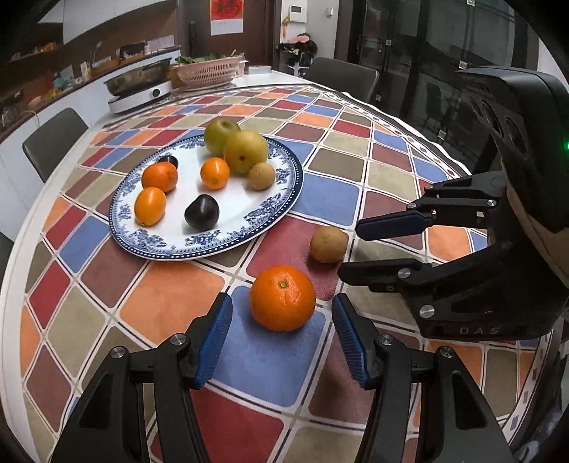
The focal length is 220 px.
Is the brown fruit's width bigger than 0.06 m?
No
The plate or the brown fruit, farther from camera?
The plate
